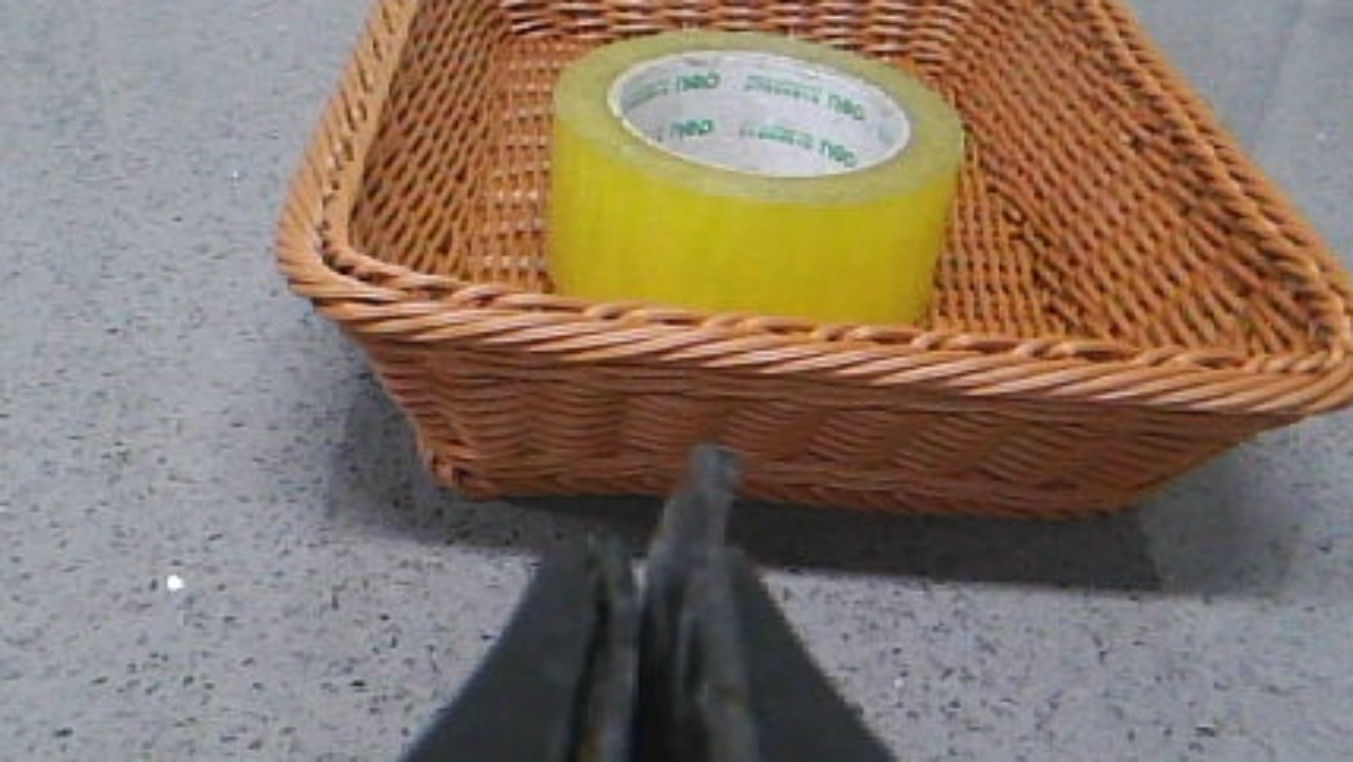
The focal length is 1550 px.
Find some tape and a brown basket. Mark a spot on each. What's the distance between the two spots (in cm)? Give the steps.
Tape: pixel (753, 181), depth ≈ 37.9 cm
Brown basket: pixel (1164, 320), depth ≈ 40.8 cm
Offset in the image plane ≈ 11.5 cm
Depth offset = 40.8 - 37.9 = 2.9 cm
Total distance = sqrt(offset in the image plane^2 + depth offset^2) = sqrt(11.5^2 + 2.9^2) = 11.9 cm
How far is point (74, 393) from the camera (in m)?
0.383
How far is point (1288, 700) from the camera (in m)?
0.333
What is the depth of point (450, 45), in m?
0.507
